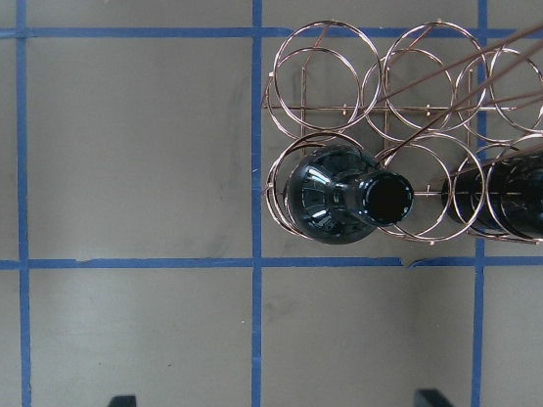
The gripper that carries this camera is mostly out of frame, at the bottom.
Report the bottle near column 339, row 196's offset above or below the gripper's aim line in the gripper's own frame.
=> 7.1 cm up
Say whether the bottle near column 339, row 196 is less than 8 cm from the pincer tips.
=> No
